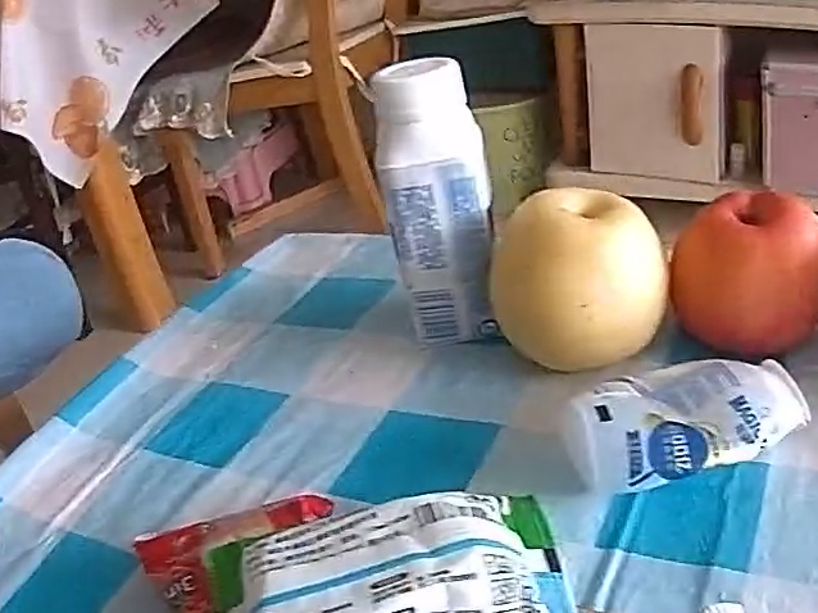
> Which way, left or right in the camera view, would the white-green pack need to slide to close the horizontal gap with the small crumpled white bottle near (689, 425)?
right
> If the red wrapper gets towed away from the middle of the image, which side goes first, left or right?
left
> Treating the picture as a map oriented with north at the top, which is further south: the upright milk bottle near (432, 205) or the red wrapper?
the red wrapper
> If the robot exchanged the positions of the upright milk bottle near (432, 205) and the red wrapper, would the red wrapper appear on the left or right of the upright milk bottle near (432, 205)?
right
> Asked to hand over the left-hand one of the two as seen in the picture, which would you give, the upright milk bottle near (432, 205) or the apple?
the upright milk bottle
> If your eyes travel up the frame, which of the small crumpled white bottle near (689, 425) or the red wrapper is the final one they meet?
the small crumpled white bottle
